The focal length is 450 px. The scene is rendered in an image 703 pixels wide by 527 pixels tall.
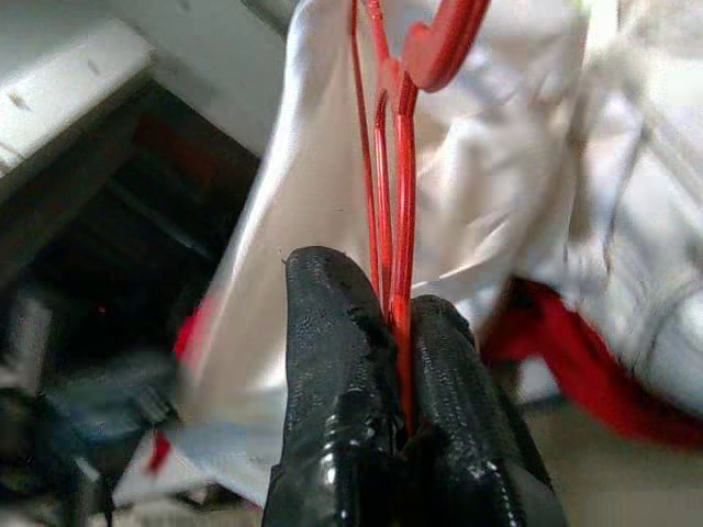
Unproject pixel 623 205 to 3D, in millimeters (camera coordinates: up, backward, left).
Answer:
(22, -187, -115)

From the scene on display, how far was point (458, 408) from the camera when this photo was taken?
6.0 cm

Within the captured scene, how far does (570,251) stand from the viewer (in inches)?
8.27

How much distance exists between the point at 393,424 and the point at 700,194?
0.17 meters

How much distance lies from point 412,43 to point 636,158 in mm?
166

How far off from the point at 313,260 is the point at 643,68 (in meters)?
0.22

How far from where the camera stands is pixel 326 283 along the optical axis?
0.07 metres

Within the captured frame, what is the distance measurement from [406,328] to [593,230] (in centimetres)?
16.3

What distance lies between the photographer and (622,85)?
21.5 centimetres

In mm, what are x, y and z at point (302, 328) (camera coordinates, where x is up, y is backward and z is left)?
(-11, -71, 8)

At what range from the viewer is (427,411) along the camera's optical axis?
2.46 inches

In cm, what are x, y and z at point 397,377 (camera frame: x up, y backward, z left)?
(-1.7, -6.5, -0.7)

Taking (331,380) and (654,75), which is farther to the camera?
(654,75)

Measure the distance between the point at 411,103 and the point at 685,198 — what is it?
143 millimetres

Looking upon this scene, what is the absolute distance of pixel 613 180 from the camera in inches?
7.65

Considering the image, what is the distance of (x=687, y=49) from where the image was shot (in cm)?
19.9

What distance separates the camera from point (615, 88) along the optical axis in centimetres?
21.6

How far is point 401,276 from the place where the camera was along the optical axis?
3.16 inches

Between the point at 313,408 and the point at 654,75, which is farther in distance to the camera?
the point at 654,75
